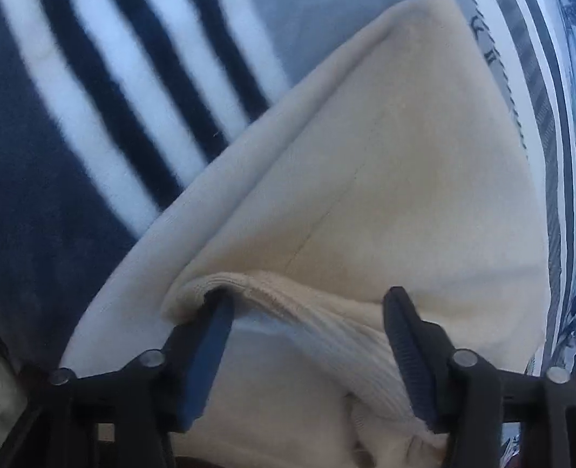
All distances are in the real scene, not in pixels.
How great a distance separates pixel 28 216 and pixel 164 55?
6.3 cm

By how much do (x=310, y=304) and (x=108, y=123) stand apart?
3.81 inches

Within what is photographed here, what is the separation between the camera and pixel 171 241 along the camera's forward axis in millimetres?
102

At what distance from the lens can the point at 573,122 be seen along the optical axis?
48.3cm

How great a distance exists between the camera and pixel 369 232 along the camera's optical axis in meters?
0.148

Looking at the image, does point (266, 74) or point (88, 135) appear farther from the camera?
point (266, 74)

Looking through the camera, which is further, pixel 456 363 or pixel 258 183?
pixel 258 183

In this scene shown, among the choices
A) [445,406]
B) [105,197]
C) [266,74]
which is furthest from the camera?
[266,74]

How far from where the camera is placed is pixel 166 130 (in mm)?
92

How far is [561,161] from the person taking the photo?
40.4 centimetres

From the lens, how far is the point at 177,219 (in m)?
0.101

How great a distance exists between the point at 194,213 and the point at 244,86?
4.6 centimetres

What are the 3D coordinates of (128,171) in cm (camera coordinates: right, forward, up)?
(-4.7, 8.8, 1.7)

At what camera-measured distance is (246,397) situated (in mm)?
128

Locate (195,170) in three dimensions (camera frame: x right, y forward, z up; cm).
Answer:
(-2.9, 10.0, 2.0)

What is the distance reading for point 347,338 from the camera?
13.6 centimetres

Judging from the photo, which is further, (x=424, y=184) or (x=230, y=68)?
(x=424, y=184)

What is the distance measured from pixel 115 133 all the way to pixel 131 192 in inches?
0.72

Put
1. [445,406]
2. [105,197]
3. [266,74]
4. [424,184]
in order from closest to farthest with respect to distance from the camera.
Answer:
[445,406], [105,197], [266,74], [424,184]

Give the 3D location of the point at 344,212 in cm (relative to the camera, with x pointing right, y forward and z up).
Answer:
(2.4, 14.0, 0.9)

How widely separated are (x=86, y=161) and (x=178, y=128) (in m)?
0.030

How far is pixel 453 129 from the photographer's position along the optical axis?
0.167 m

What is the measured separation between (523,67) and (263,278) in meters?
0.363
